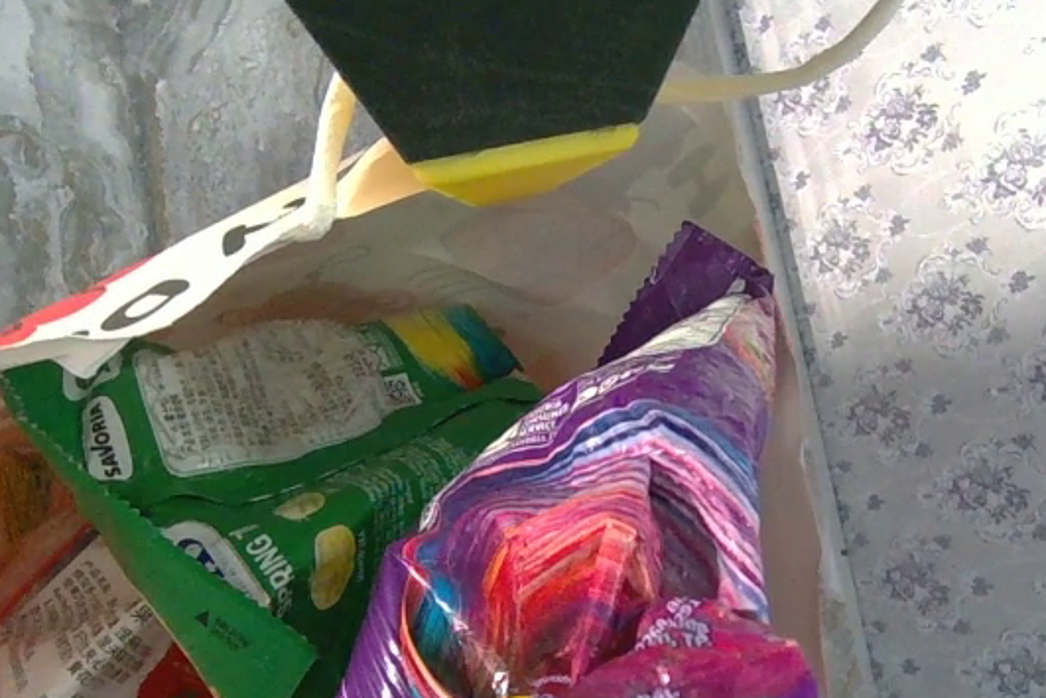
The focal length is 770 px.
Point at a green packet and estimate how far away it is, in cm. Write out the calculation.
Location: (282, 403)
Edge pixels: (60, 441), (510, 373)
Size in the image = sqrt((510 - 60)^2 + (441 - 373)^2) = 455 px
Physical size ≈ 12.2 cm
Depth = focal length * physical size / size in the image = 770 * 12.2 / 455 = 20.6 cm
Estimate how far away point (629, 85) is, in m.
0.108
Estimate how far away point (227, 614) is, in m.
0.139
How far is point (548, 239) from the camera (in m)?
0.230
